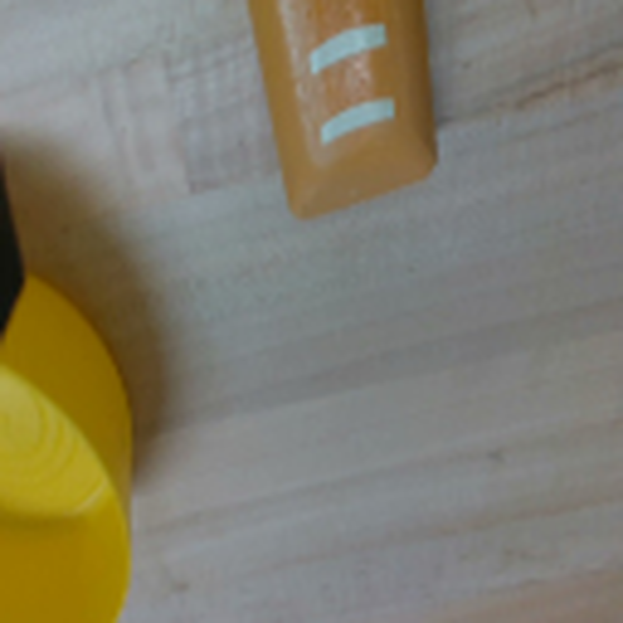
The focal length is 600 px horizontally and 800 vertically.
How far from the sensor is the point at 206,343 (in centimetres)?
22.1

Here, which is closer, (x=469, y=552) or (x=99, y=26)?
(x=99, y=26)

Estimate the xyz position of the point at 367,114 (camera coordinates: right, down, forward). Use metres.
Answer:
(0.014, -0.038, 0.157)

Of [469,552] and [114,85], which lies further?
[469,552]

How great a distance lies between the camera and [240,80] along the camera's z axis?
17.8 cm

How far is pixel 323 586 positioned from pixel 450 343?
11.6cm

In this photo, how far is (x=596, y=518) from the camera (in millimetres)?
267

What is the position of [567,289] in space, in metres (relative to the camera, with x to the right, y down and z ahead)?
(0.090, -0.005, 0.215)

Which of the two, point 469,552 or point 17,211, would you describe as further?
point 469,552

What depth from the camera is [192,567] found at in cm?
27.5

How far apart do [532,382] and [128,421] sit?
0.503 feet

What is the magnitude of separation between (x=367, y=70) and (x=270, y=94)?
28mm

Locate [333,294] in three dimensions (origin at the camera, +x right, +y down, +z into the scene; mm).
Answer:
(7, -4, 213)

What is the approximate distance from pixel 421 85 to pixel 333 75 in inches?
1.00

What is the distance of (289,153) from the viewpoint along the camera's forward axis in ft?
0.548

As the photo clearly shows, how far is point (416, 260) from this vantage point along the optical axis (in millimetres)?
208

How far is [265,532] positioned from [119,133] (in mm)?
146

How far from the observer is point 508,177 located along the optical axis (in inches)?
7.71

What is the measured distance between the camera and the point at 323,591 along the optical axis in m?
0.285

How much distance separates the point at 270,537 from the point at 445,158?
0.149 meters

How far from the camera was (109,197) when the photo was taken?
7.62 inches
